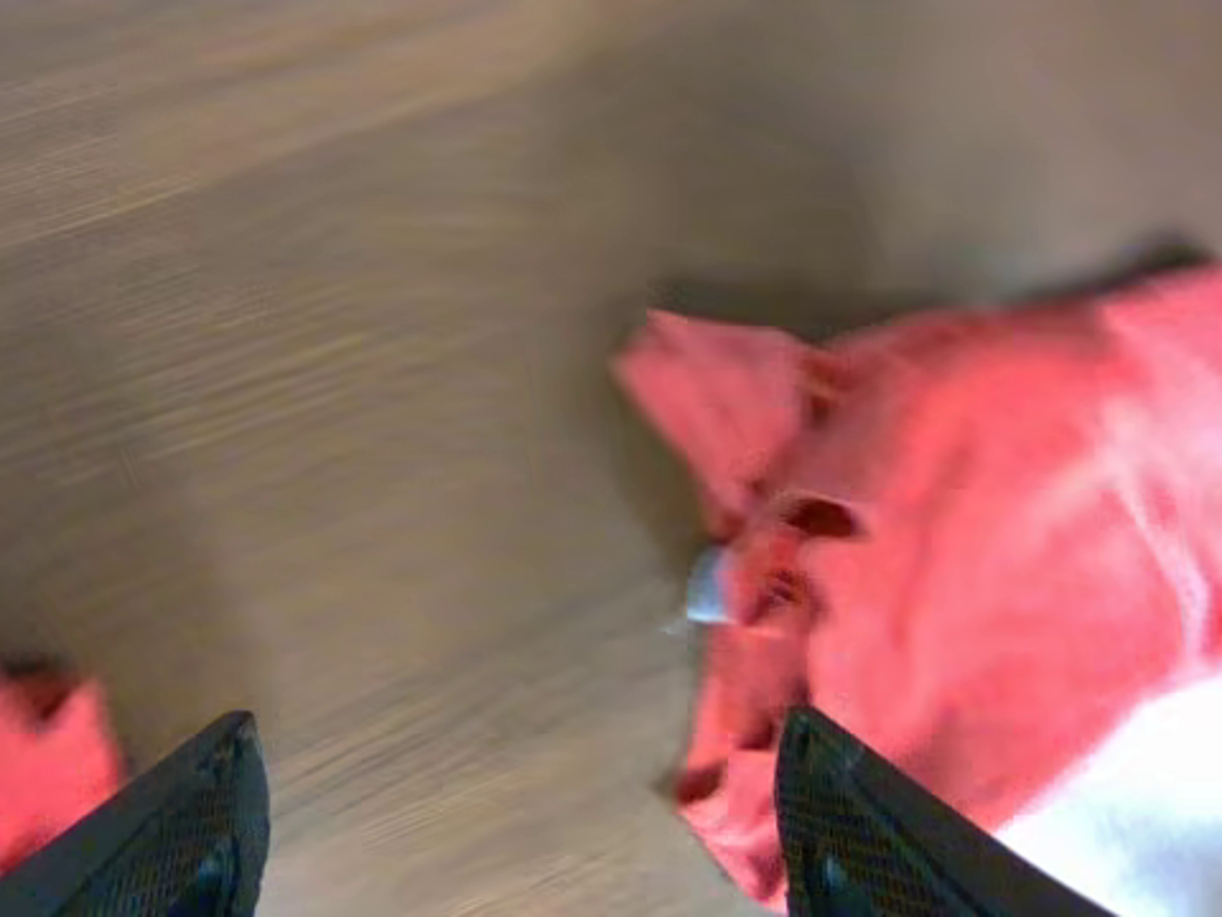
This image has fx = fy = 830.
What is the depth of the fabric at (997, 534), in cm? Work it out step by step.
Physical size ≈ 21.9 cm
Opposite edges: (975, 312), (1025, 806)
Size in the image = √((1025 - 975)² + (806 - 312)²) = 497 px
Depth = focal length · physical size / size in the image = 830 · 21.9 / 497 = 36.6 cm
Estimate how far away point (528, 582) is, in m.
0.37
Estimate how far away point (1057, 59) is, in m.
0.40
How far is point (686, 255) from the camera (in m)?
0.38
